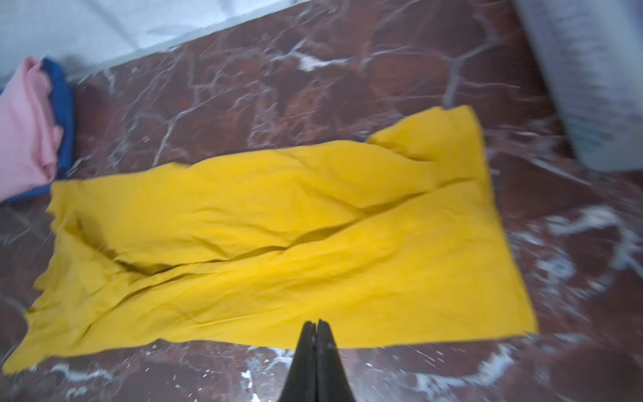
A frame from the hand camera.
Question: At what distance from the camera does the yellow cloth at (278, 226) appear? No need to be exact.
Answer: Roughly 27 cm from the viewpoint.

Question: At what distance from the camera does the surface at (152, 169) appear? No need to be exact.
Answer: Roughly 33 cm from the viewpoint.

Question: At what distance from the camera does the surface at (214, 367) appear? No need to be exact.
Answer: Roughly 27 cm from the viewpoint.

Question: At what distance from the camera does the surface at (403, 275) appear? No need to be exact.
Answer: Roughly 23 cm from the viewpoint.

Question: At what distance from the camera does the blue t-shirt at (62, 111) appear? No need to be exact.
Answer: Roughly 40 cm from the viewpoint.

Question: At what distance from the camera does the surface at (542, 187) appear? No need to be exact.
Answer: Roughly 22 cm from the viewpoint.

